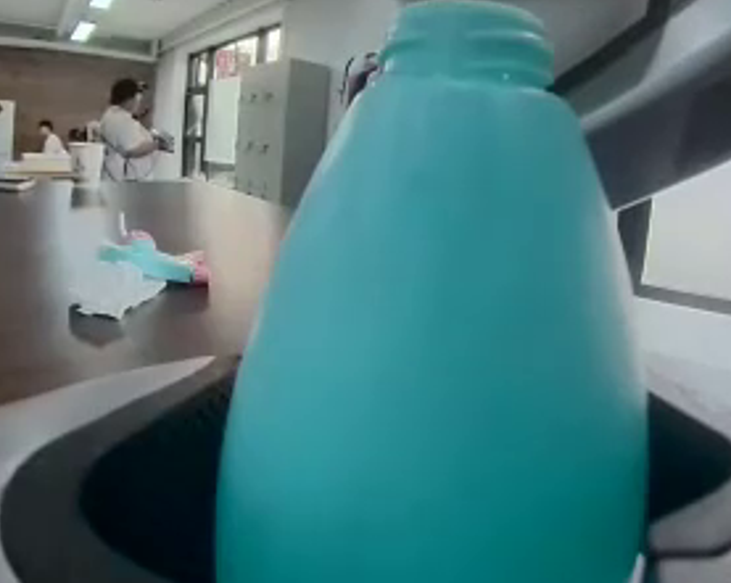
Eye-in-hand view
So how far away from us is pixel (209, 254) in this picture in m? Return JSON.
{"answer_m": 0.41}
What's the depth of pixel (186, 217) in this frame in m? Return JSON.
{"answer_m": 0.56}
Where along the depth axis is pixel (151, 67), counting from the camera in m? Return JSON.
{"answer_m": 5.32}
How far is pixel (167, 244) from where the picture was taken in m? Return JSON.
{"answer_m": 0.43}
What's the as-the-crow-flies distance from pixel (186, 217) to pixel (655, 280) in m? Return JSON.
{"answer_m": 2.53}
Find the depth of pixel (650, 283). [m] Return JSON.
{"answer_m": 2.13}
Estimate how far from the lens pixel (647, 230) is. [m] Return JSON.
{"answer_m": 2.03}
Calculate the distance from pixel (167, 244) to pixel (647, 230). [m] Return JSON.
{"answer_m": 2.49}
